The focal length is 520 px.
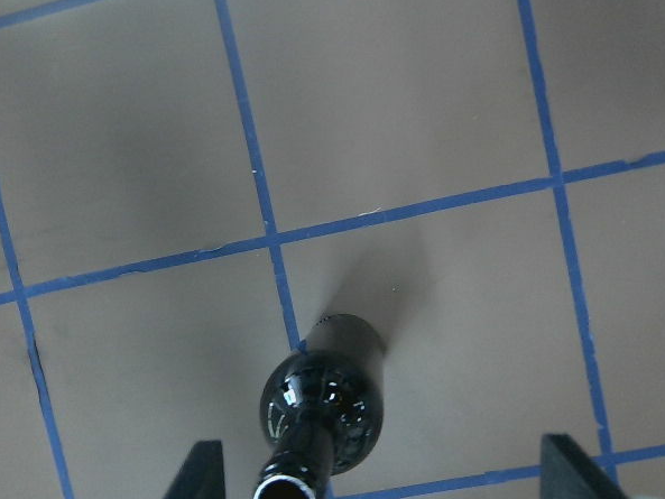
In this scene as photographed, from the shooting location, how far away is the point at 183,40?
1.462 feet

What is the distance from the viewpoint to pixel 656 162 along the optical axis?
409mm

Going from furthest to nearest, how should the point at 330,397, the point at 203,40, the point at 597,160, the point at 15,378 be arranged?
the point at 15,378 → the point at 203,40 → the point at 597,160 → the point at 330,397

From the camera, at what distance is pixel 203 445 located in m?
0.141

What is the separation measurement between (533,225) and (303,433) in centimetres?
27.3

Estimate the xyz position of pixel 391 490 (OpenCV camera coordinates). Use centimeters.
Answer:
(5.2, 21.1, 45.0)

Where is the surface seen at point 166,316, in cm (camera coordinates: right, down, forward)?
(-14.7, 6.0, 46.3)

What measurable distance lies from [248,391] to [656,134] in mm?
402

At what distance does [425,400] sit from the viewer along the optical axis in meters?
0.441

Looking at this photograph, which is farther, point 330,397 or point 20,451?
point 20,451

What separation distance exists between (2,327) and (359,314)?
0.329 m

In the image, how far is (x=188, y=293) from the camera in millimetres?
459

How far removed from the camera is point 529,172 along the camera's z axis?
0.421 m

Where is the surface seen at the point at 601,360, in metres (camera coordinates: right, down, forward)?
(0.223, 0.092, 0.423)

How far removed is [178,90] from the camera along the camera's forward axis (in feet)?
1.473

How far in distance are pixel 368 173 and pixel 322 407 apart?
220 mm

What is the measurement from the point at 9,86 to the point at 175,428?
33.9 cm

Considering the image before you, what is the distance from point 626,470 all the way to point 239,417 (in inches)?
13.10

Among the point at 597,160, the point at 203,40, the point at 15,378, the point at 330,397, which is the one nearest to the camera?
the point at 330,397

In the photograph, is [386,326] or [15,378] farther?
[15,378]

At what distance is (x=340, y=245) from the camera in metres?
0.441

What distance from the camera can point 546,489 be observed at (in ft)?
0.461

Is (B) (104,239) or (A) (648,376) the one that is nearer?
(A) (648,376)
